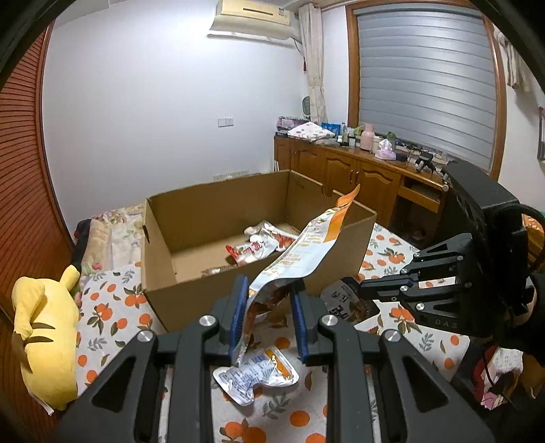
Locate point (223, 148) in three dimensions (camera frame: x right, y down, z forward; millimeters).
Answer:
(-499, -827, 2064)

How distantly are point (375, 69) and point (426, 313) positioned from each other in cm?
216.7

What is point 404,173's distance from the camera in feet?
3.789

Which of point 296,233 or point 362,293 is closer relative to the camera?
point 362,293

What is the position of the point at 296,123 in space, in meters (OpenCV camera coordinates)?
(0.274, -1.096, 2.025)

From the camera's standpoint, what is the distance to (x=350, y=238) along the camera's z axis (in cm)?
26.3

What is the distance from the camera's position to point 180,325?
187 millimetres

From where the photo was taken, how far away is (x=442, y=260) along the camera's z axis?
15.2cm

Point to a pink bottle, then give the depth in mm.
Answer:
(367, 137), 1550 mm

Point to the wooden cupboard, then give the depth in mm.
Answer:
[344, 174], 1617 mm

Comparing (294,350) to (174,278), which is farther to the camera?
(174,278)

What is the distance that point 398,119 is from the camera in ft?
4.643

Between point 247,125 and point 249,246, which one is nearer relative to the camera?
point 249,246

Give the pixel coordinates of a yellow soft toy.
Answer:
(44,327)

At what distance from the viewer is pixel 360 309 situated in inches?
7.68

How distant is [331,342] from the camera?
0.071 m

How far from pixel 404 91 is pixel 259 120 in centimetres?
154.2

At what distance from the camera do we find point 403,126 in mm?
1402

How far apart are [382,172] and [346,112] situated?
0.920 meters

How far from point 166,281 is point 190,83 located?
2.032m
